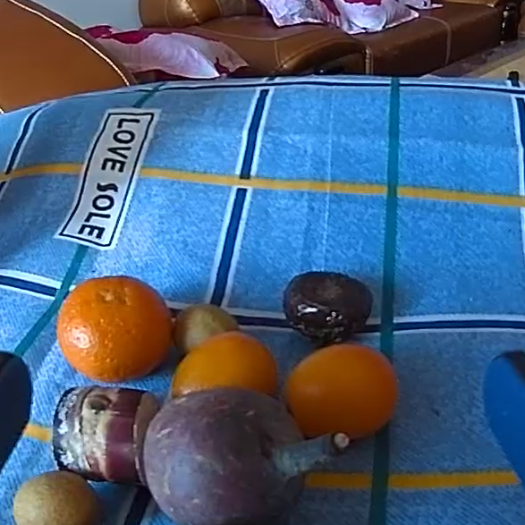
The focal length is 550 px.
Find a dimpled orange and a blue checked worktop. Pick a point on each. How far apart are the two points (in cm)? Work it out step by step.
Dimpled orange: pixel (113, 327), depth ≈ 19.5 cm
Blue checked worktop: pixel (451, 144), depth ≈ 28.6 cm
Difference in the image plane ≈ 17.8 cm
Depth difference = 28.6 - 19.5 = 9.1 cm
Distance = √(difference in the image plane² + depth difference²) = √(17.8² + 9.1²) = 20.0 cm
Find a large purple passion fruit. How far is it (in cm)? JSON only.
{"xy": [223, 461], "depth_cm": 13.1}
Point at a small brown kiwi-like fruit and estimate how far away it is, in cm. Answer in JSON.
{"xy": [55, 508], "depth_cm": 14.0}
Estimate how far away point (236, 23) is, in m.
2.102
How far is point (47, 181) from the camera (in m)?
0.308
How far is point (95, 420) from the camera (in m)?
0.158
